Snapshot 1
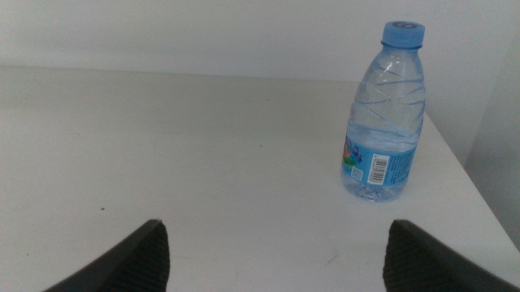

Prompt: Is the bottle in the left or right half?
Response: right

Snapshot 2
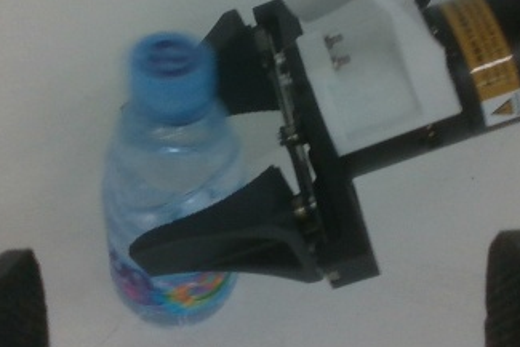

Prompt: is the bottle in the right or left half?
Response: left

